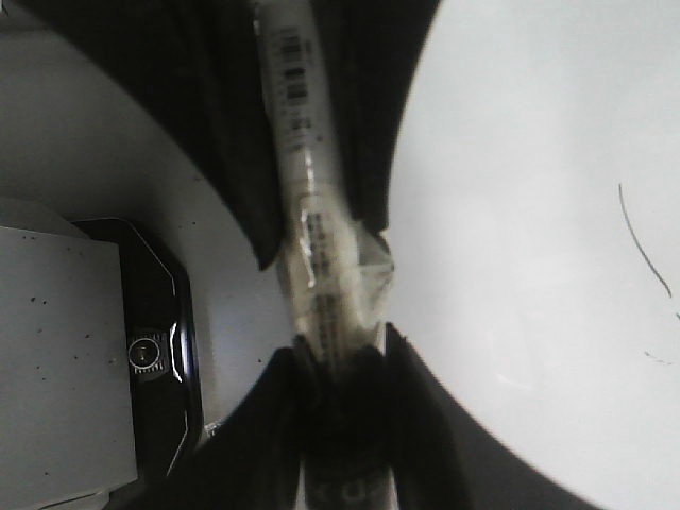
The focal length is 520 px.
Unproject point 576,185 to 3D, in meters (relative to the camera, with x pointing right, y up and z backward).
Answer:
(0.138, 0.033, -0.303)

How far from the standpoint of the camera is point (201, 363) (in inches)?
41.57

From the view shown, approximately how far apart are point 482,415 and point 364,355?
27.2 cm

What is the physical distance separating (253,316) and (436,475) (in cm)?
104.6

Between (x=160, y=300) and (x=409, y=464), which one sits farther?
(x=160, y=300)

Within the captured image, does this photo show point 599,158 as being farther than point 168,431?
No

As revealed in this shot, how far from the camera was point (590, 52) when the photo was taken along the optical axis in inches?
11.77

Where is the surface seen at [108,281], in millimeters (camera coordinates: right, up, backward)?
(-365, -61, -845)

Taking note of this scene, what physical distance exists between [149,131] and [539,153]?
3.347 ft

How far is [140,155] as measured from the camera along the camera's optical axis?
45.21 inches

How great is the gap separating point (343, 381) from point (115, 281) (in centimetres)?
85.3

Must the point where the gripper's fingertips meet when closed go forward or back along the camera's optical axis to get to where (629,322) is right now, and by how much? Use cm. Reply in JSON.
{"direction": "forward", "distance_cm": 16.5}

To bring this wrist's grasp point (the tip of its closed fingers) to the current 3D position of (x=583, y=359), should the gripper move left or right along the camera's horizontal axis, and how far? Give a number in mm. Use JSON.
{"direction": "right", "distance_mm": 137}

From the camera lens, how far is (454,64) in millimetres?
367

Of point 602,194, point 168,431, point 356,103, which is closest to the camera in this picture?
point 356,103

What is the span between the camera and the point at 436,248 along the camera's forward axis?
37.6 cm

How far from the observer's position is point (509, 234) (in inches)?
13.13

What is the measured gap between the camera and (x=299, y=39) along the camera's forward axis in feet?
0.342

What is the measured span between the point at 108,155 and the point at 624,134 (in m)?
1.077

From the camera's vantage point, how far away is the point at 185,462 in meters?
0.073

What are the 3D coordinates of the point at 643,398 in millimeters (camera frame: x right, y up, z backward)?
(160, -82, -276)

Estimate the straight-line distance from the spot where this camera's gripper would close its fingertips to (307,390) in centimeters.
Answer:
2.3

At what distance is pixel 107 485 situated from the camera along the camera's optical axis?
731 mm

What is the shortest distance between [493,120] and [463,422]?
0.969 feet

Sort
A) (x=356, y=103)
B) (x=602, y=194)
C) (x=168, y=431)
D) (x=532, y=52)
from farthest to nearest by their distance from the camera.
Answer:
1. (x=168, y=431)
2. (x=532, y=52)
3. (x=602, y=194)
4. (x=356, y=103)

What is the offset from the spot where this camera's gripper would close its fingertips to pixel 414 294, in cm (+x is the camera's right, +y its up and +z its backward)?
(5.5, -0.7, -27.3)

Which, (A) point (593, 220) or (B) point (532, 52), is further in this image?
(B) point (532, 52)
